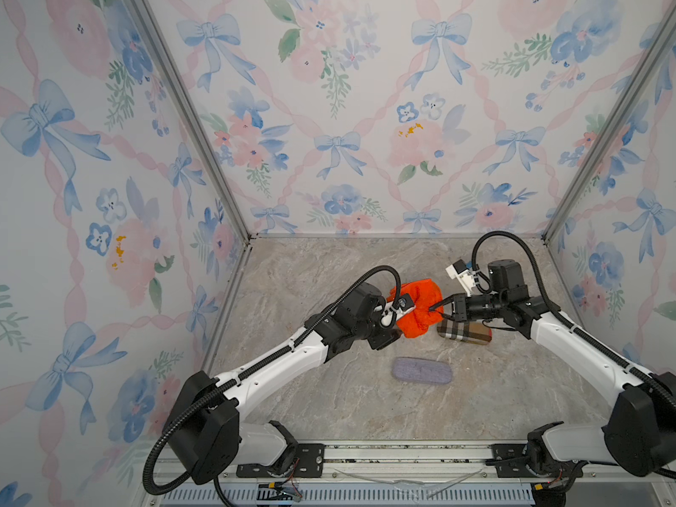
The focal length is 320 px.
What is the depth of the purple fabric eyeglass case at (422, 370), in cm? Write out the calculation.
Actual size ≈ 17.1 cm
Edge pixels: (391, 367), (453, 373)
Size in pixels = √((453 − 391)² + (373 − 367)²) = 62 px
Depth = focal length × actual size ÷ size in pixels = 320 × 17.1 ÷ 62 = 88.3 cm
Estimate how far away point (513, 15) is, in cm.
74.4
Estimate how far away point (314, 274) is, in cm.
111.3
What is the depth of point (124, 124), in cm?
66.5
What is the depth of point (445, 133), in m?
0.96
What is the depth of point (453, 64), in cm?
82.2
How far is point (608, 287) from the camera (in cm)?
95.2
